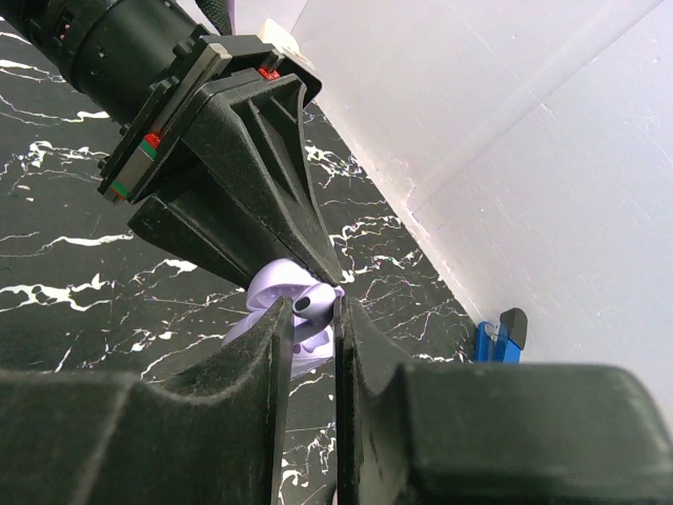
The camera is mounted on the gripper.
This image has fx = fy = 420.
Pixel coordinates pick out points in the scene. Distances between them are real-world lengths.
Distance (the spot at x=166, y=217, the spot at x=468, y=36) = 52.8 centimetres
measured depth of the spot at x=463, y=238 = 59.8 centimetres
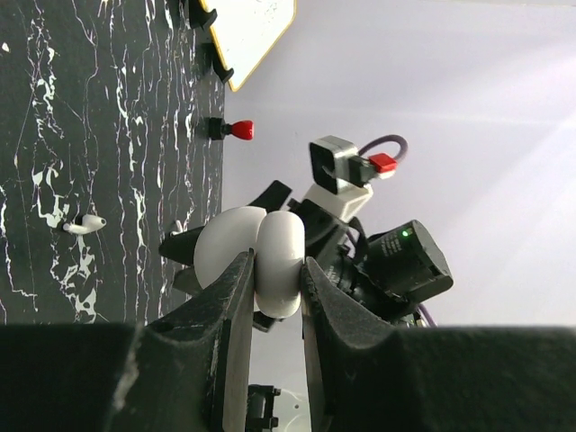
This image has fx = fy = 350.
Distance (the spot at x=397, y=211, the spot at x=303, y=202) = 53.3 centimetres
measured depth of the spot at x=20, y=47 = 20.0 centimetres
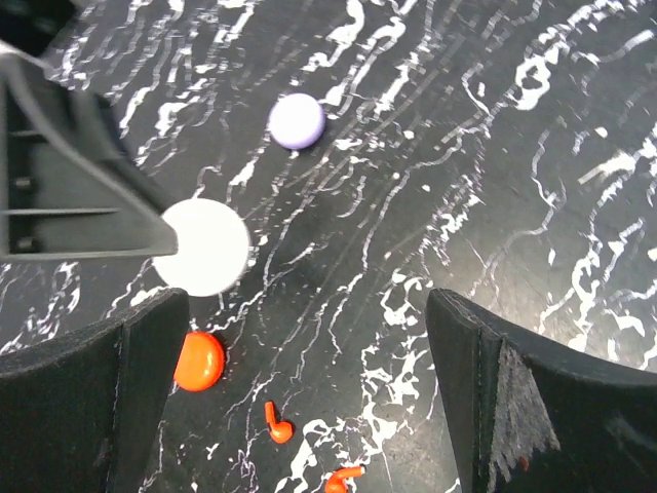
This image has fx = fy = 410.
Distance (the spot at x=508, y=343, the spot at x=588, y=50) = 30.4 centimetres
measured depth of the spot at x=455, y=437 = 11.9 centimetres
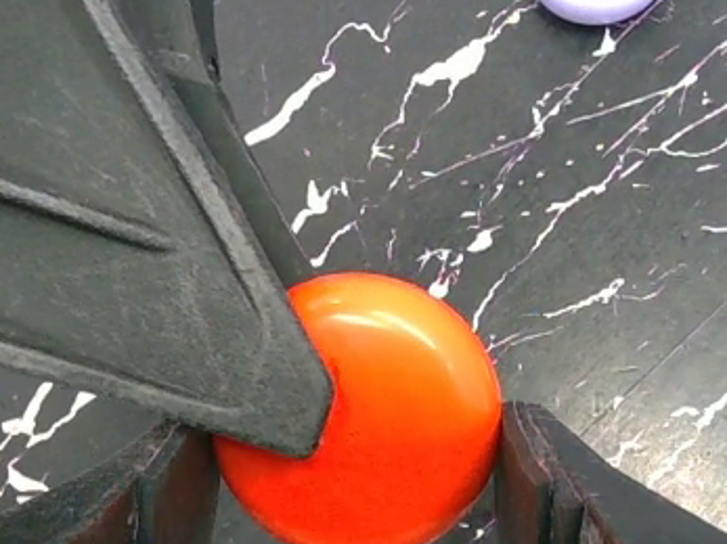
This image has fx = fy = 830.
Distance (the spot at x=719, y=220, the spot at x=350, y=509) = 18.2 centimetres
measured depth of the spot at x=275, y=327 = 12.3 centimetres
